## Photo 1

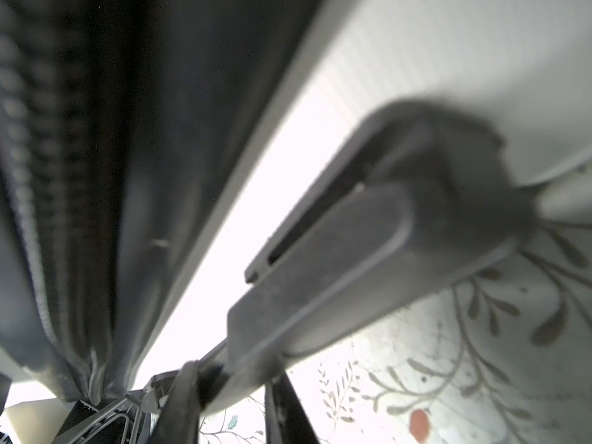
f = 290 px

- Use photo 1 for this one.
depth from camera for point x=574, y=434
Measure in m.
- Around 0.085 m.
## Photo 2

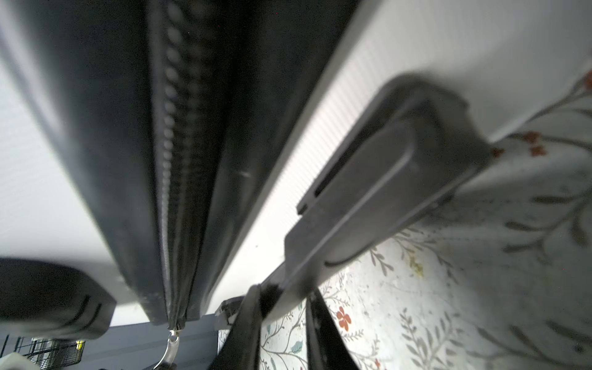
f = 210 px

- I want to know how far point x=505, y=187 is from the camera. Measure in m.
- The depth is 0.078 m.
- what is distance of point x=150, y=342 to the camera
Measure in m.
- It's 0.553 m away.
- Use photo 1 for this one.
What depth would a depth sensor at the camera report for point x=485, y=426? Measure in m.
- Close to 0.099 m.
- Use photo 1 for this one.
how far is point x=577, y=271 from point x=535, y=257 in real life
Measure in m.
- Roughly 0.008 m.
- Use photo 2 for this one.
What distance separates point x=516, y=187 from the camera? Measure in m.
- Looks like 0.075 m.
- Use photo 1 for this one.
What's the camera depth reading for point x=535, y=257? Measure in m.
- 0.092 m.
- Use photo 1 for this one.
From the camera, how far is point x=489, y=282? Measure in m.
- Point x=489, y=282 sits about 0.100 m away.
